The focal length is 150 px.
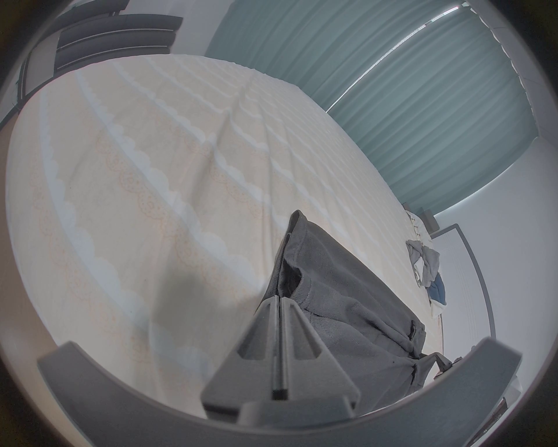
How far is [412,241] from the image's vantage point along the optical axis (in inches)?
22.46

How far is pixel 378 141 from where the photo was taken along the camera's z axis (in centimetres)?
117.9

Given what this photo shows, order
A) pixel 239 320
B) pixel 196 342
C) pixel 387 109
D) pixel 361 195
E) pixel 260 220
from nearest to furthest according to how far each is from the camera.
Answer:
pixel 196 342, pixel 239 320, pixel 260 220, pixel 361 195, pixel 387 109

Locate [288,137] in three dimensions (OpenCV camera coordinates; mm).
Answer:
(22, -178, 284)

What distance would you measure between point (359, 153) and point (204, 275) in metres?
1.050

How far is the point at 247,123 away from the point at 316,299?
10.47 inches

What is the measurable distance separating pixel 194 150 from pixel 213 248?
4.20 inches

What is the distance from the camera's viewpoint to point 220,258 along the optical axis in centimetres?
11.2

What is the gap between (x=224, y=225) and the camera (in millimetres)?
127

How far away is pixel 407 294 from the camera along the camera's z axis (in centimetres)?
34.2

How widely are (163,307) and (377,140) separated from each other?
5.690ft

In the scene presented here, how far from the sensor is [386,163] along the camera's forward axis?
1.271 metres

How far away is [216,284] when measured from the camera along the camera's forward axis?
10.1 centimetres

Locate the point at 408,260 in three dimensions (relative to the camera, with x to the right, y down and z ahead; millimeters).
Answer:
(534, 148, 490)

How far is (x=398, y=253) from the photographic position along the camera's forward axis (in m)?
0.424

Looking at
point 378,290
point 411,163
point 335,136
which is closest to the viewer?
point 378,290

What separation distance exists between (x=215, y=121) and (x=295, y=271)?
21.5cm

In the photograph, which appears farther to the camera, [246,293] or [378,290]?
[378,290]

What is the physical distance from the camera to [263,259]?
13.4cm

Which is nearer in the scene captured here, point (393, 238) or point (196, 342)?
point (196, 342)

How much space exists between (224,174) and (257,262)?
0.096 meters

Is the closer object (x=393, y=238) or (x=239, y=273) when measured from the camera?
(x=239, y=273)

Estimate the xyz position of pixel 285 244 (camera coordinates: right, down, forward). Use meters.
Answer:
(0.007, 0.020, 0.149)
